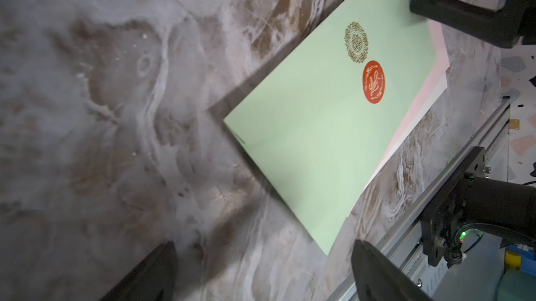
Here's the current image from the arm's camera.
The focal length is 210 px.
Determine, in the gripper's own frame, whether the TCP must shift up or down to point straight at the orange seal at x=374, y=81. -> up
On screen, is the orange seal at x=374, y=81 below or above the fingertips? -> above
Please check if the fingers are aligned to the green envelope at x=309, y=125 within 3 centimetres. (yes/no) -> no
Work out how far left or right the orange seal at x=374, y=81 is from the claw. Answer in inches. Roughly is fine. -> 3 inches to the right
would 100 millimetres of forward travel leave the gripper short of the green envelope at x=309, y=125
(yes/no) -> no
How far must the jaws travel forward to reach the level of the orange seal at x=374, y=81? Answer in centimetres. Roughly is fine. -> 11 centimetres
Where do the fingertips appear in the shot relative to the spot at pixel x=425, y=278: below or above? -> above
